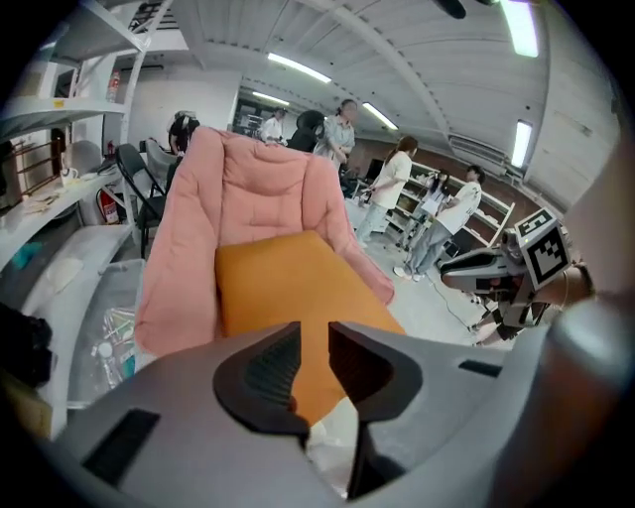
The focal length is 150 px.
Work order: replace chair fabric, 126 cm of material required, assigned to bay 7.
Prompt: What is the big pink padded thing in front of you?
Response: A chair

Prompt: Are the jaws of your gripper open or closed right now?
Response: Partly open

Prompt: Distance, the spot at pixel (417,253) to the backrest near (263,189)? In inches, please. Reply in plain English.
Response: I get 76.2 inches.

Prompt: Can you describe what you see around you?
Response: I'm in a workshop-like room with a pink padded chair with an orange seat right in front of me. White shelves and a clear plastic bin are on the left, and several people are standing further back under bright ceiling lights. On the right there is a device carrying black and white square markers.

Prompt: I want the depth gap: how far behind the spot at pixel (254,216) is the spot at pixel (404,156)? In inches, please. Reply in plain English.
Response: Around 32.7 inches, I think.

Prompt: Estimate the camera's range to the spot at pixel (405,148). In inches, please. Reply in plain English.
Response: Its depth is about 55.6 inches.

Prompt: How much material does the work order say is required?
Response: The work order calls for 126 cm of material.

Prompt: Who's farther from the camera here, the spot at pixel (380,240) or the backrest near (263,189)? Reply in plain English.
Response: It's the spot at pixel (380,240).

